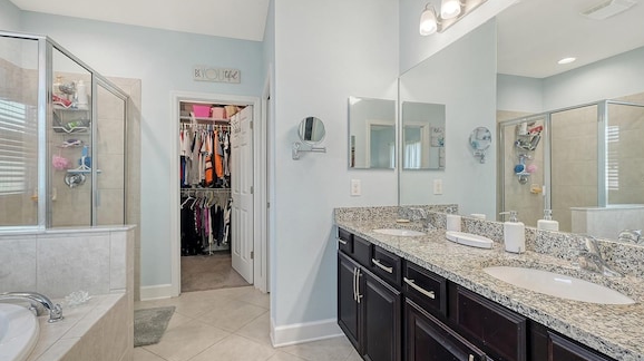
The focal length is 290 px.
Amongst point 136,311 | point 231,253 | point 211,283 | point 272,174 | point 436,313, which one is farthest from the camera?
point 231,253

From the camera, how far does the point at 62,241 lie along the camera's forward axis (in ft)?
5.28

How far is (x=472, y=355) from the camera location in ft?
3.03

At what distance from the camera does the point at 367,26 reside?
91.3 inches

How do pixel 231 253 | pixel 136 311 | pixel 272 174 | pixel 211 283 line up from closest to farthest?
pixel 272 174 → pixel 136 311 → pixel 211 283 → pixel 231 253

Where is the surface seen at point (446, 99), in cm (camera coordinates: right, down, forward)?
(85, -55, 200)

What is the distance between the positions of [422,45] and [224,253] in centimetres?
406

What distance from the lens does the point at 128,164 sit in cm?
284

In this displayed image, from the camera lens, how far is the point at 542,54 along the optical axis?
1.30 metres

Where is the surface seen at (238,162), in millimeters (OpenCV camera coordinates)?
(-1025, -226, 3579)

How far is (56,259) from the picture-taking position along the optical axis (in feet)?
5.25

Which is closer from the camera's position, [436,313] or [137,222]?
[436,313]

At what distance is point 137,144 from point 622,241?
3448mm

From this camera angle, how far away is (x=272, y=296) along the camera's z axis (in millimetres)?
2176

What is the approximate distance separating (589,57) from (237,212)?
3.40 m

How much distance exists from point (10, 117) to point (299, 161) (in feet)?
6.73

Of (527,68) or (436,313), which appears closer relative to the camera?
(436,313)

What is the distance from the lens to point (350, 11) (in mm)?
2272

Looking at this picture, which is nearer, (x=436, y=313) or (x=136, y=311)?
(x=436, y=313)

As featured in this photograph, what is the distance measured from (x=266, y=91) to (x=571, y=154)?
2.37 metres

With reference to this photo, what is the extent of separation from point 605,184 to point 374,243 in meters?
0.97

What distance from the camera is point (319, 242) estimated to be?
2186 millimetres

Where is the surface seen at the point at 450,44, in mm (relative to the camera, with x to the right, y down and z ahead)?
(827, -877, 1870)
